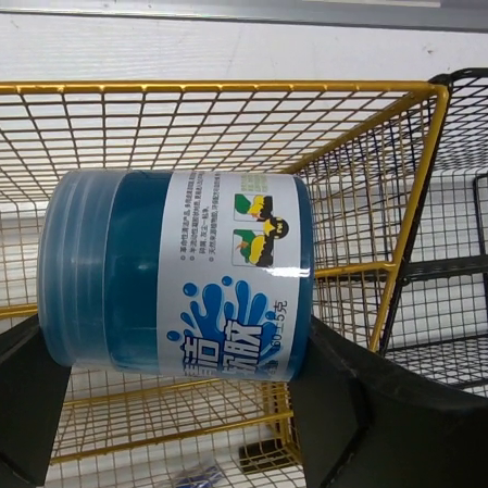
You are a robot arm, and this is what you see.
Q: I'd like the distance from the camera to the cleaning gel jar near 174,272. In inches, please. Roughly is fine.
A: 4
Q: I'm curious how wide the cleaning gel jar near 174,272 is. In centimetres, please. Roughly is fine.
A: 7
